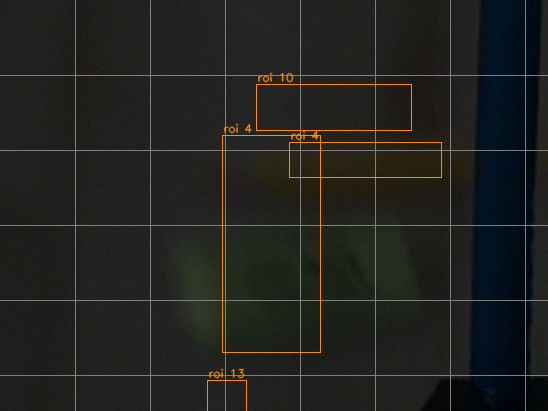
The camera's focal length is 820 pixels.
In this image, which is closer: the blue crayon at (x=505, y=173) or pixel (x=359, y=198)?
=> Of pixel (x=359, y=198) and the blue crayon at (x=505, y=173), the one nearer the lens is the blue crayon at (x=505, y=173).
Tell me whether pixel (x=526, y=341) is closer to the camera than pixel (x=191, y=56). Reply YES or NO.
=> YES
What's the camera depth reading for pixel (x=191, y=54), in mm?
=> Pixel (x=191, y=54) has a depth from the camera of 199 mm.
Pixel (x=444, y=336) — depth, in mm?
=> Seen from the camera, pixel (x=444, y=336) lies at a depth of 178 mm.
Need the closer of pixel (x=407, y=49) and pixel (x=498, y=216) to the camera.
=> Depth-wise, of pixel (x=407, y=49) and pixel (x=498, y=216), the nearer is pixel (x=498, y=216).
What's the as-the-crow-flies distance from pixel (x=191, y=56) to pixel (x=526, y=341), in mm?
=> Pixel (x=526, y=341) lies at a distance from pixel (x=191, y=56) of about 127 mm.
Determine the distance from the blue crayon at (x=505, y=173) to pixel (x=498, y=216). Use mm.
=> The estimated distance from pixel (x=498, y=216) to the blue crayon at (x=505, y=173) is 5 mm.
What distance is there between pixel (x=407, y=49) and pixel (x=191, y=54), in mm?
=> Going straight from pixel (x=407, y=49) to pixel (x=191, y=54) covers 50 mm.
